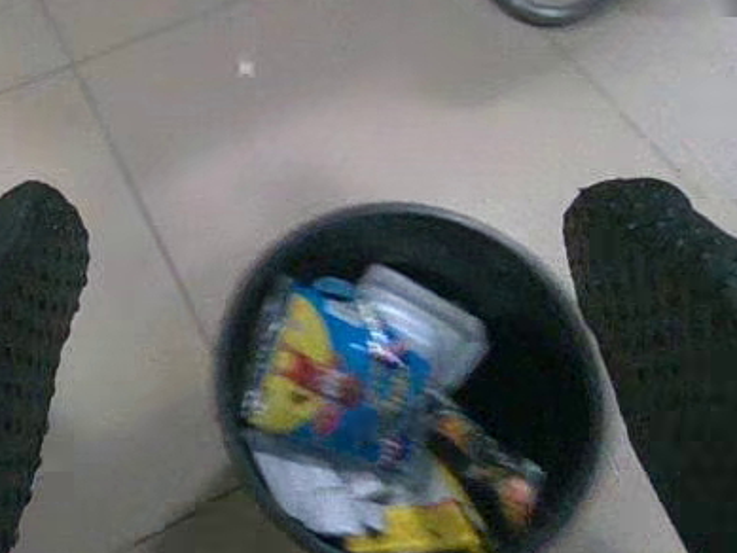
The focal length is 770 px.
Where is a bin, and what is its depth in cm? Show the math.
Position in the image: (251, 330)
Edge pixels: (216, 397), (597, 397)
Apparent span = 597 - 216 = 381 px
True span ~ 23.7 cm
Distance from the camera = focal length * true span / apparent span = 770 * 23.7 / 381 = 47.9 cm
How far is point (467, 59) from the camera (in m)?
0.940
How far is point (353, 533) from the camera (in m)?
0.520
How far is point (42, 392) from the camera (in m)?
0.087
